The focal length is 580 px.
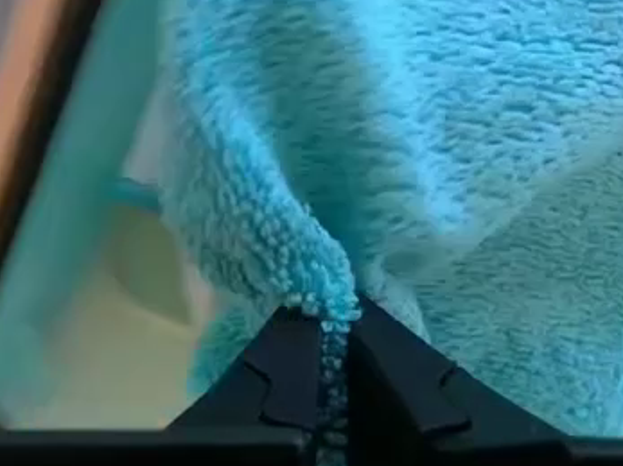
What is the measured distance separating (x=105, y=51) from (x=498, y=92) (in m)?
0.09

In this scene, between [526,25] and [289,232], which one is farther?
[526,25]

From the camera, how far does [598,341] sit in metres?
0.16

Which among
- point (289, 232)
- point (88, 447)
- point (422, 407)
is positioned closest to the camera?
point (88, 447)

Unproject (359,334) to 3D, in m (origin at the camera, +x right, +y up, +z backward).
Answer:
(0.007, -0.015, -0.086)

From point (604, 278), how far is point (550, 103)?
0.180ft

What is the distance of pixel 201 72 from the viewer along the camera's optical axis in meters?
0.10

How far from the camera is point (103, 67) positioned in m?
0.12

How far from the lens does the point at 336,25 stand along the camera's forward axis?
0.350ft

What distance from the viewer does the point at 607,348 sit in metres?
0.16

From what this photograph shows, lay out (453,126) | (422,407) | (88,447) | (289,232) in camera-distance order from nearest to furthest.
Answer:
1. (88,447)
2. (422,407)
3. (289,232)
4. (453,126)

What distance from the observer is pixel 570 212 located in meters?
0.14

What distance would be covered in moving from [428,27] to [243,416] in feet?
0.30

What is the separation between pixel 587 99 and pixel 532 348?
0.06 meters

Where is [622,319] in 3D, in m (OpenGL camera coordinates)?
(0.081, -0.023, -0.156)

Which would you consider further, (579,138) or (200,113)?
(579,138)

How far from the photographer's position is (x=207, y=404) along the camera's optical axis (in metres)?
0.06

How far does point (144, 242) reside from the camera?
17.4cm

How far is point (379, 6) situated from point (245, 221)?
0.169 feet

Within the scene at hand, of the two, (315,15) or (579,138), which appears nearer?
(315,15)

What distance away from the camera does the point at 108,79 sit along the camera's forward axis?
12.8cm

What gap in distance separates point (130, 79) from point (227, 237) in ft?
0.19

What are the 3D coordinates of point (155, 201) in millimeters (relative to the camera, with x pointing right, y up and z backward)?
(-42, 8, -152)
